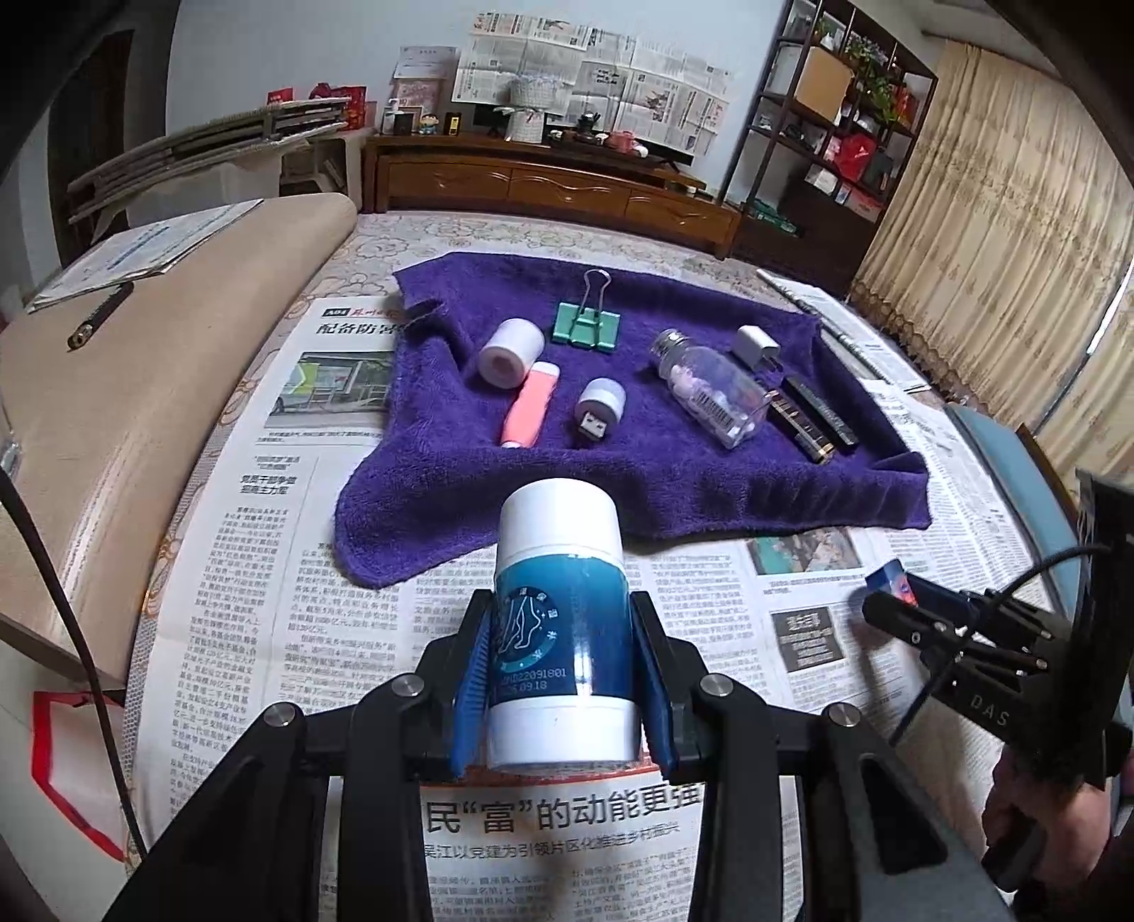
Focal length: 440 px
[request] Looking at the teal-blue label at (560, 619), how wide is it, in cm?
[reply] 3.2cm
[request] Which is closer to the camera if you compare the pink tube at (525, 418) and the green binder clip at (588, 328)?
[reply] The pink tube
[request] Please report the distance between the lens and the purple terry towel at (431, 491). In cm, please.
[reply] 15.5cm
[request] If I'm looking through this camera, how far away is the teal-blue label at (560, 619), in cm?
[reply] 9.2cm
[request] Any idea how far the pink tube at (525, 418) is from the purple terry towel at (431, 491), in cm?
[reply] 6.5cm
